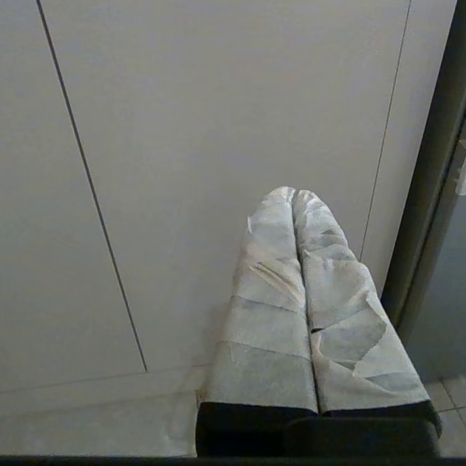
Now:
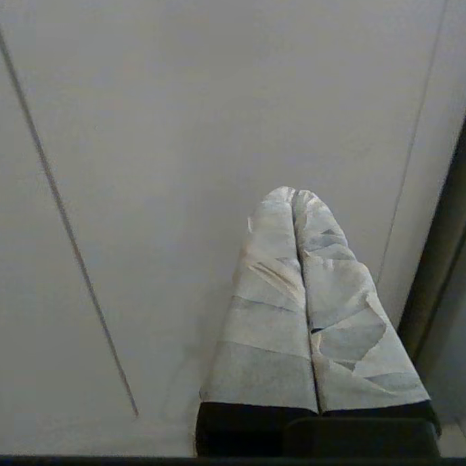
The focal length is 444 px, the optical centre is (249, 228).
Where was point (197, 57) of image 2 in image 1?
[202, 29]
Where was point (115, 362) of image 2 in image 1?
[125, 317]
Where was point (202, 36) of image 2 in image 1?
[206, 11]
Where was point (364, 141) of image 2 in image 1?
[348, 108]
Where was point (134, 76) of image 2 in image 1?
[148, 45]
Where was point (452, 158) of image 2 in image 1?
[426, 125]
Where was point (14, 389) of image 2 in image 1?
[34, 340]
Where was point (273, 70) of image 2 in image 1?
[267, 42]
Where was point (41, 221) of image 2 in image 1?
[65, 177]
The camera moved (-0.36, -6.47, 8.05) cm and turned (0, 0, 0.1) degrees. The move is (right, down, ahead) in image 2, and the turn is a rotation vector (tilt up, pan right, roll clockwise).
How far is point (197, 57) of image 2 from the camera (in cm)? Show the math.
Match in image 1: (202, 29)
Lens distortion: small
Without the rotation = (202, 29) rotated by (0, 0, -0.1) degrees = (202, 29)
Parallax in y = 29 − 57 = -28 px
Pixels from centre = 29 − 228 = -199 px
Depth = (focal length × move down − pixels from centre × move ahead) ÷ parallax = (444 × (-6.47) − (-199) × 8.05) ÷ (-28) = (-2872.68 − (-1601.95)) ÷ (-28) = -1270.73 ÷ (-28) = 45.4 cm
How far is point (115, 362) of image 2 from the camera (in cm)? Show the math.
Match in image 1: (125, 317)
Lens distortion: small
Without the rotation = (125, 317) rotated by (0, 0, -0.1) degrees = (125, 317)
Parallax in y = 317 − 362 = -45 px
Pixels from centre = 317 − 228 = 89 px
Depth = (focal length × move down − pixels from centre × move ahead) ÷ parallax = (444 × (-6.47) − 89 × 8.05) ÷ (-45) = (-2872.68 − 716.45) ÷ (-45) = -3589.13 ÷ (-45) = 79.8 cm
